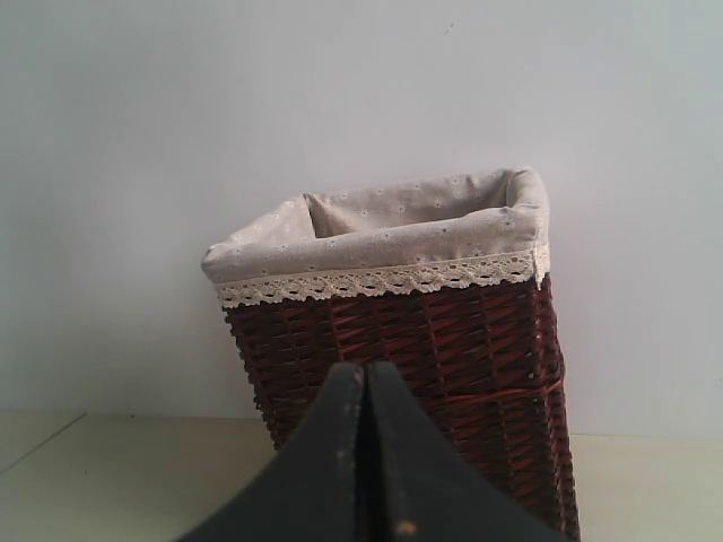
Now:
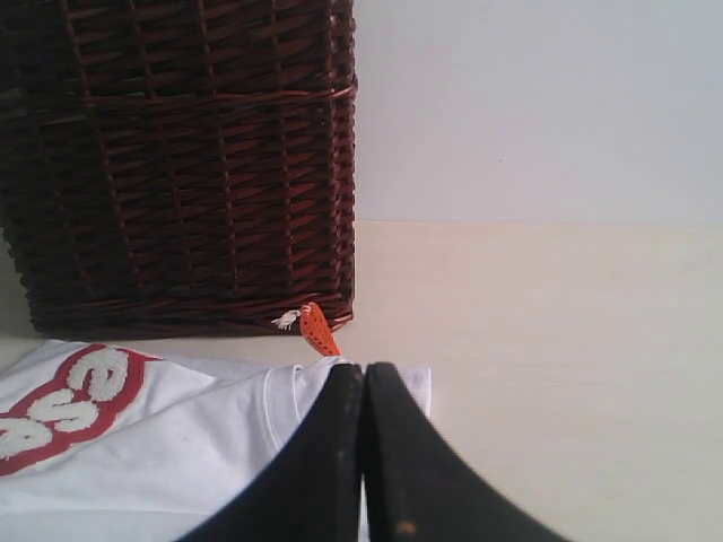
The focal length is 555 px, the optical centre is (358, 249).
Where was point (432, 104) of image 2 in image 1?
[635, 332]
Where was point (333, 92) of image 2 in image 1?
[545, 388]
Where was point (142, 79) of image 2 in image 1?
hidden
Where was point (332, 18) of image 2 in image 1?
[538, 336]
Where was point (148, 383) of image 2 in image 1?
out of view
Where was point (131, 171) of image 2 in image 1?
hidden
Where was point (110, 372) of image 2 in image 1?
out of view
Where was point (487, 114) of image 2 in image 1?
[697, 339]
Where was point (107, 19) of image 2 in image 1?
[367, 350]
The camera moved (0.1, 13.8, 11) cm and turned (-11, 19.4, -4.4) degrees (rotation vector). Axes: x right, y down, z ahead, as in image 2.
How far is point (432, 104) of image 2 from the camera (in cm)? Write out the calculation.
Match in image 1: (635, 332)
Lens distortion: small
Corrected for the turn = (635, 332) rotated by (11, -19.4, 4.4) degrees = (423, 233)
Disparity in y = 233 - 104 = 129 px
Pixels from centre = 233 - 249 = -16 px
Depth = (focal length * move down - pixels from centre * move ahead) / disparity = (555 * 13.8 - (-16) * 11) / 129 = (7659 - (-176)) / 129 = 7835 / 129 = 60.7 cm
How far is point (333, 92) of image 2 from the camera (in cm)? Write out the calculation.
Match in image 1: (545, 388)
Lens distortion: small
Corrected for the turn = (545, 388) rotated by (11, -19.4, 4.4) degrees = (341, 280)
Disparity in y = 280 - 92 = 188 px
Pixels from centre = 280 - 249 = 31 px
Depth = (focal length * move down - pixels from centre * move ahead) / disparity = (555 * 13.8 - 31 * 11) / 188 = (7659 - 341) / 188 = 7318 / 188 = 38.9 cm
